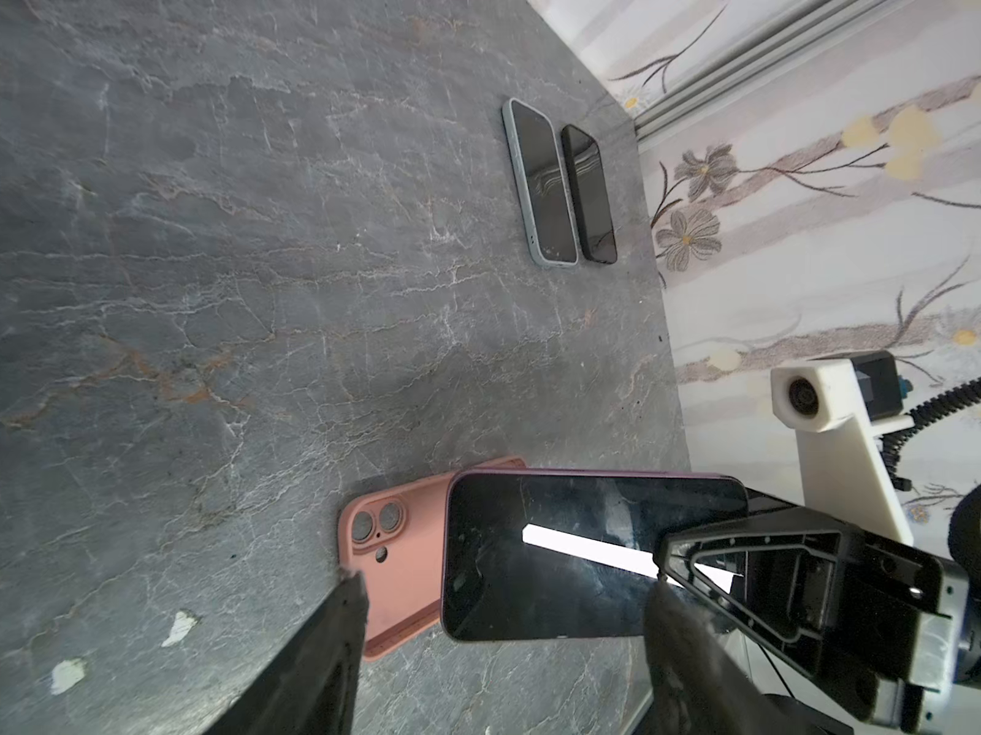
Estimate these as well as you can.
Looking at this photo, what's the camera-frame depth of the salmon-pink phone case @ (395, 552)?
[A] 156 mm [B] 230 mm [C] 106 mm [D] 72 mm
B

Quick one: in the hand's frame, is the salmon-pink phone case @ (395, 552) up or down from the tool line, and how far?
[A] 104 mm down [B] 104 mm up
A

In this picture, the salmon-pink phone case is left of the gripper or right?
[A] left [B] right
A

